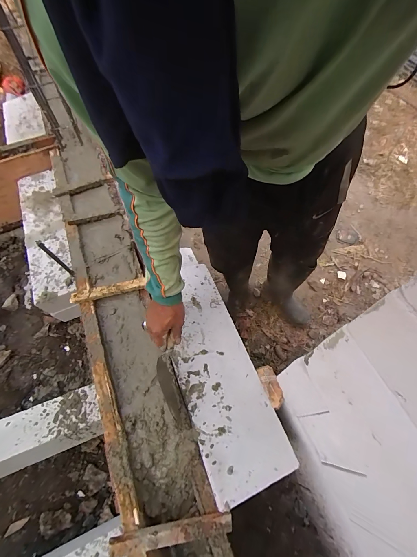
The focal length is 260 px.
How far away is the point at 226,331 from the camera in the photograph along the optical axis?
0.731m

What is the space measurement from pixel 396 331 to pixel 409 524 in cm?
29.7

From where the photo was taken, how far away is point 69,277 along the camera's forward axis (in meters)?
0.856

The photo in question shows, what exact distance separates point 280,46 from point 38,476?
1088 mm

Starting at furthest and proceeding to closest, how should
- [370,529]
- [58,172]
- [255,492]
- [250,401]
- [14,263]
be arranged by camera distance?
1. [14,263]
2. [58,172]
3. [250,401]
4. [255,492]
5. [370,529]

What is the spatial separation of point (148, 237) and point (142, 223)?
0.033 metres

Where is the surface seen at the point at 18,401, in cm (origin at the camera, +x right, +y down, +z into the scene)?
(-62.0, 39.9, 84.0)

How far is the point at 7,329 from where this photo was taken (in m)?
1.009

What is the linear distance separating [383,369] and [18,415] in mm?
817

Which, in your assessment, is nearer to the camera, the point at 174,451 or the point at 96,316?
the point at 174,451

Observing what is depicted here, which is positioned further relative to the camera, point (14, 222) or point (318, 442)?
point (14, 222)

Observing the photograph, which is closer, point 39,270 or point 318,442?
point 318,442

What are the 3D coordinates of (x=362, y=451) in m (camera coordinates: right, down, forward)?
(0.237, 0.266, 0.396)

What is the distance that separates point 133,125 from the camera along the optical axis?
197 mm

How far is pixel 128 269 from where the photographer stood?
2.583 feet

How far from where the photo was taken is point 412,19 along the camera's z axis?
213mm

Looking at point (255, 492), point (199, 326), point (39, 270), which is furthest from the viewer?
point (39, 270)

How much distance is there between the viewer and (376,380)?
1.010 feet

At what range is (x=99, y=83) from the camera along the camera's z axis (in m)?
0.202

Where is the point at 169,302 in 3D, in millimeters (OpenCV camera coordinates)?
(-80, 49, 525)

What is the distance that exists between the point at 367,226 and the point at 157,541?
4.978 feet

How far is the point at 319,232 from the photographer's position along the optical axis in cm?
70.1

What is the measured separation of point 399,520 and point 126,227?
893 millimetres
